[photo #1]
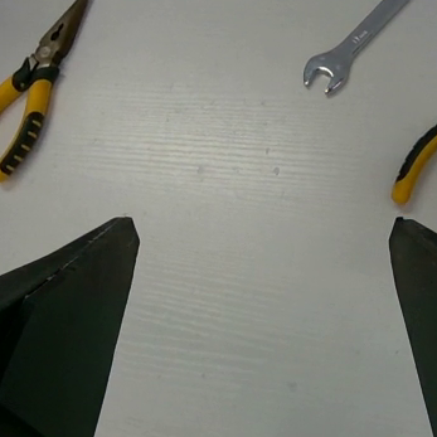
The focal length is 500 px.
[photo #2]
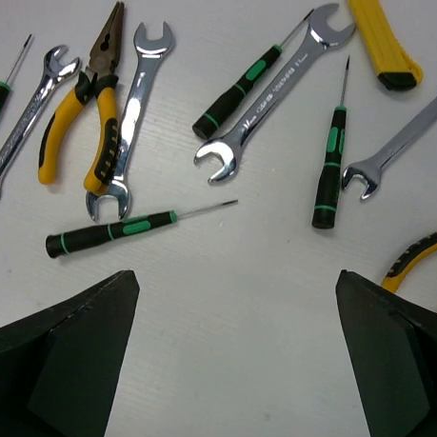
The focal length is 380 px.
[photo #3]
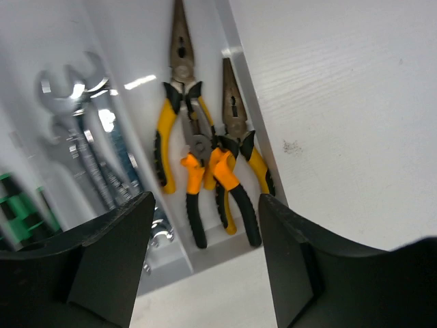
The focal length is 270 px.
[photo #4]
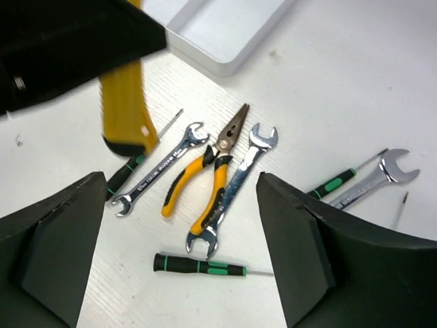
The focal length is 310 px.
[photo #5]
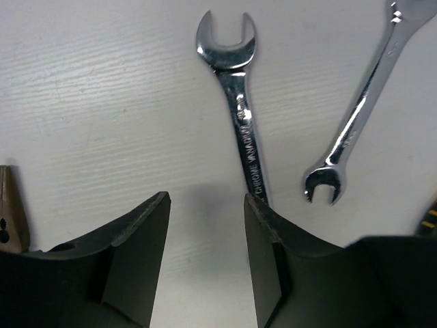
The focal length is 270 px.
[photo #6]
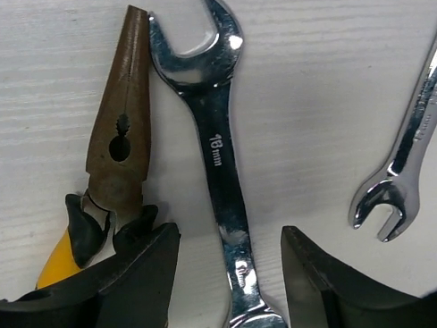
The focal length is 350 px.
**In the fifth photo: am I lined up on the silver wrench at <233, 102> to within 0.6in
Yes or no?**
no

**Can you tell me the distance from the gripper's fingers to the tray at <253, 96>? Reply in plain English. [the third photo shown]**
About 5.2in from the tray at <253, 96>.

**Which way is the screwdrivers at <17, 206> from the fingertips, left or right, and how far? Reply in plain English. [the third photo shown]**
Around 6.3in to the left.

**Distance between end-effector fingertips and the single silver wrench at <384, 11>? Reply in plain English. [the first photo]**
9.7in away.

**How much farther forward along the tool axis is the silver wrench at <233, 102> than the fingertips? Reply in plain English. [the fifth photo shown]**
2.2in in the pointing direction.

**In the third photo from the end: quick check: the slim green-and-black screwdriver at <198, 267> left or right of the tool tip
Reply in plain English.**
Right.

